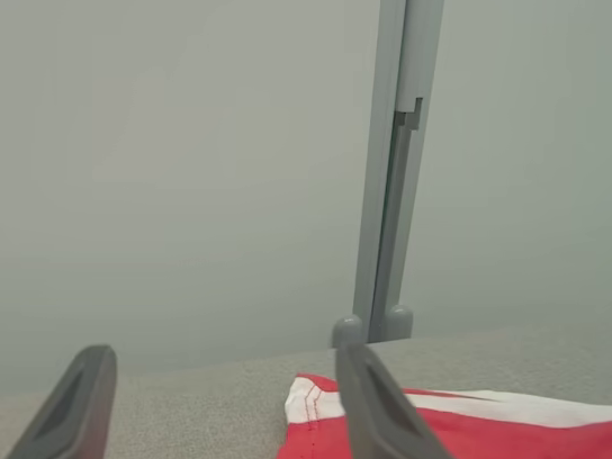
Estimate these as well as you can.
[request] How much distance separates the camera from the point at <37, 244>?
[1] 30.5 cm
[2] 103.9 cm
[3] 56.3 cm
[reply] 3
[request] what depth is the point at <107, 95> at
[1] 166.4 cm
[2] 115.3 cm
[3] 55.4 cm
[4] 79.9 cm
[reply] 3
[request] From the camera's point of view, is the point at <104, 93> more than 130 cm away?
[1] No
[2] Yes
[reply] 1
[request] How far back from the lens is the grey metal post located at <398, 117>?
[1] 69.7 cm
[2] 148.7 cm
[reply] 1
